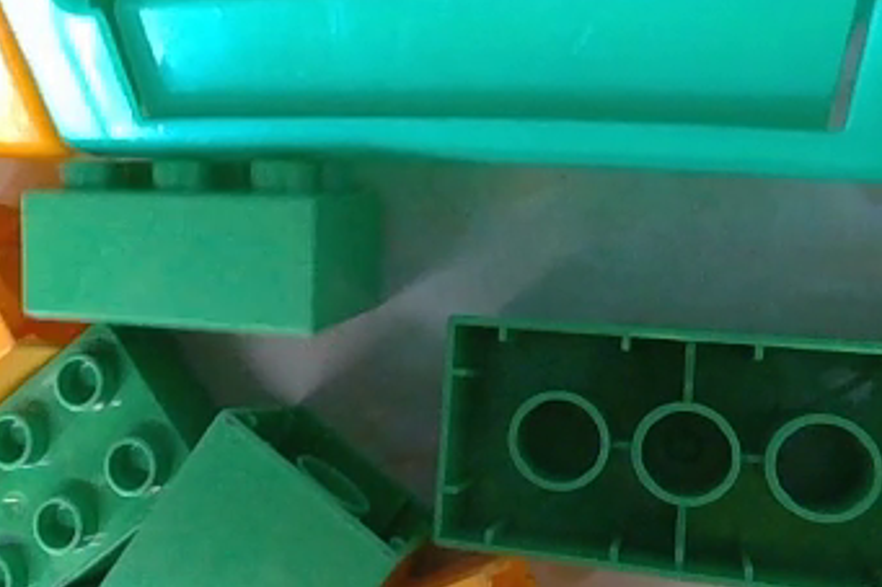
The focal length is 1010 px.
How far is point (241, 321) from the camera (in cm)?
14.0
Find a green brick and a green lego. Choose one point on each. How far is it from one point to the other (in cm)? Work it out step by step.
Green brick: at (278, 531), depth ≈ 13.6 cm
Green lego: at (800, 466), depth ≈ 12.9 cm
Gap in the image plane ≈ 6.8 cm
Depth gap = 13.6 − 12.9 = 0.7 cm
Total distance = √(gap in the image plane² + depth gap²) = √(6.8² + 0.7²) = 6.8 cm
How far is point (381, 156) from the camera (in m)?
0.132
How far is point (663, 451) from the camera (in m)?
0.134
